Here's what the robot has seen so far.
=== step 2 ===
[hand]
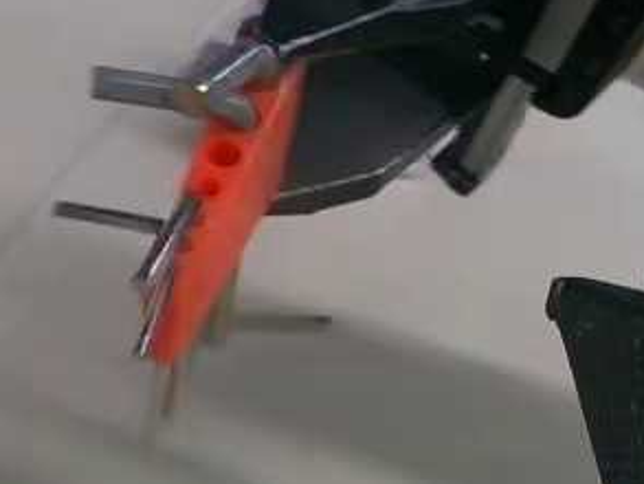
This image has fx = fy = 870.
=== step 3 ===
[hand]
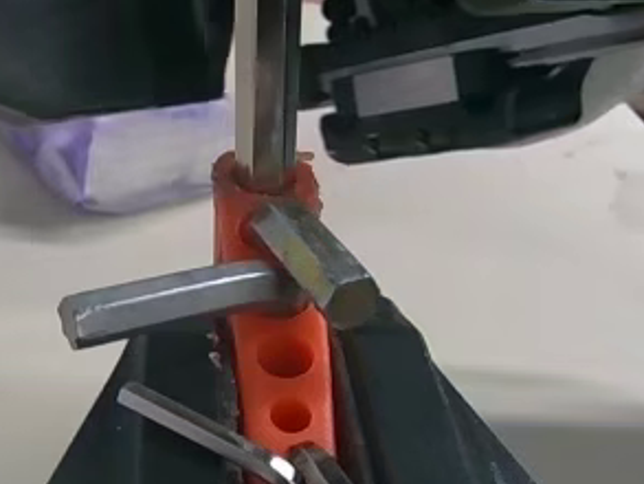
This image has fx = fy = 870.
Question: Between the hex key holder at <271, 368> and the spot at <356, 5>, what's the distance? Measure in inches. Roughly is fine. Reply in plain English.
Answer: From the hex key holder at <271, 368> to the spot at <356, 5> it is 3 inches.

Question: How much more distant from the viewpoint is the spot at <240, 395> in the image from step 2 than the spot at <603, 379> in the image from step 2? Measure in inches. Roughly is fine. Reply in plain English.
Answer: Behind the spot at <603, 379> in the image from step 2, at a greater camera distance, sits the spot at <240, 395> in the image from step 2, by 8 inches.

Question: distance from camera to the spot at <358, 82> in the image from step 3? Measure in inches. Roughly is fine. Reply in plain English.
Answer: The scene depth at the spot at <358, 82> in the image from step 3 is 5 inches.

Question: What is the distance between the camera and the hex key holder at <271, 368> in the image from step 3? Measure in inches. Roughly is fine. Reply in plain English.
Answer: The z-distance from the camera to the hex key holder at <271, 368> in the image from step 3 is 3 inches.

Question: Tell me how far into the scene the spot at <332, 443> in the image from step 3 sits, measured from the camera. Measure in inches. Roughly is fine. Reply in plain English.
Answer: Relative to the camera, the spot at <332, 443> in the image from step 3 sits at a depth of 3 inches.

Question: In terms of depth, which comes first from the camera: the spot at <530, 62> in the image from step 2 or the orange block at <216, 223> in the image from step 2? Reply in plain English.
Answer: Of the two, the spot at <530, 62> in the image from step 2 and the orange block at <216, 223> in the image from step 2, the one nearest the camera is the orange block at <216, 223> in the image from step 2.

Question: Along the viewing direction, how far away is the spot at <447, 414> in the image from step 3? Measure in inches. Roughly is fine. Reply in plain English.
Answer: Looking through the camera, the spot at <447, 414> in the image from step 3 is about 3 inches away.

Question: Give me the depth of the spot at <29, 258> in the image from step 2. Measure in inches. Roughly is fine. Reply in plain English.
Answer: The spot at <29, 258> in the image from step 2 sits 13 inches from the camera.

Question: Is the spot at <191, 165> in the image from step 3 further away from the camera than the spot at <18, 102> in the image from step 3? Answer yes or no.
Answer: yes

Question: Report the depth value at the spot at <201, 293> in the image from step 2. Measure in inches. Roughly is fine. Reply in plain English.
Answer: The spot at <201, 293> in the image from step 2 sits 4 inches from the camera.

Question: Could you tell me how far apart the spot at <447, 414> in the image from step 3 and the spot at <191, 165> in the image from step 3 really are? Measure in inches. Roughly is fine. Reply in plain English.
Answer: The straight-line distance between the spot at <447, 414> in the image from step 3 and the spot at <191, 165> in the image from step 3 is 13 inches.

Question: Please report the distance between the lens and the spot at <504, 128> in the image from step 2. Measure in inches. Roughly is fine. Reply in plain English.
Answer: From where the picture was taken, the spot at <504, 128> in the image from step 2 is about 7 inches away.

